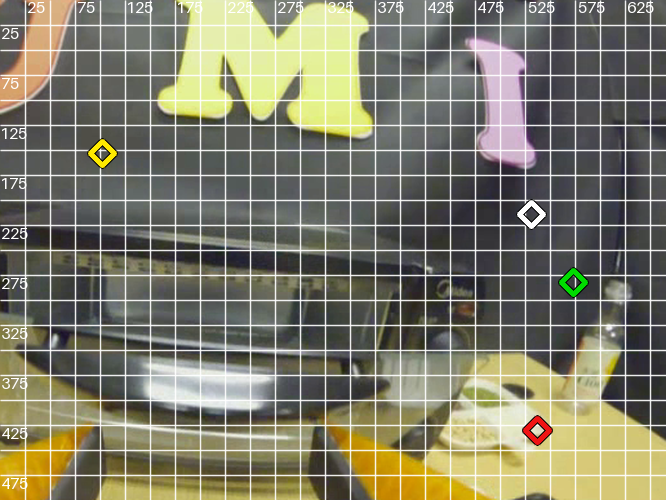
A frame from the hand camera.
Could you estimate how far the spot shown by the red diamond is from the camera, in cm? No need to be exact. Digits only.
40

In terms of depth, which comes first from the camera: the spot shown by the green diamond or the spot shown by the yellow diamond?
spot shown by the yellow diamond

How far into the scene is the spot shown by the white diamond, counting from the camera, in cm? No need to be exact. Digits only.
81

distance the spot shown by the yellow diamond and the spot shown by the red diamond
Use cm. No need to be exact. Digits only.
71

